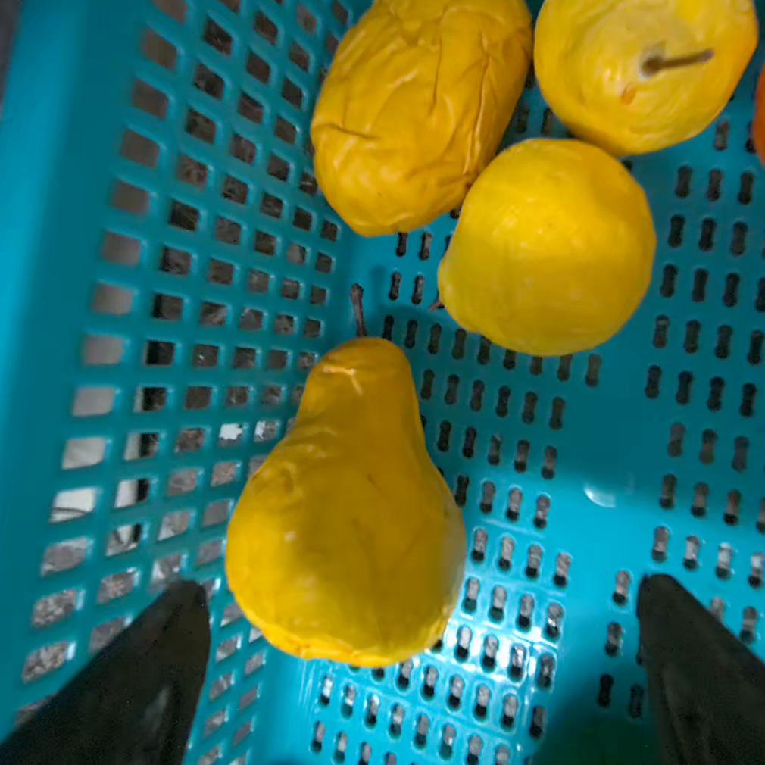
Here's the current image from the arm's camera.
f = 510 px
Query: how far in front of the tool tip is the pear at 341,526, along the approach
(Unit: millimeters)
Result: 22 mm forward.
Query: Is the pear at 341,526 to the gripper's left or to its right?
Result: Left, judging by the image.
